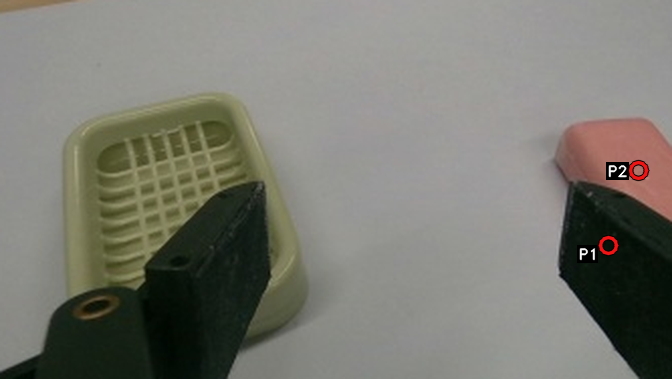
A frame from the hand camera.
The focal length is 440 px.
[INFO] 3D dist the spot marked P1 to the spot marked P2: 16.3 centimetres
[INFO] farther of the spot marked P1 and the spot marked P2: the spot marked P2
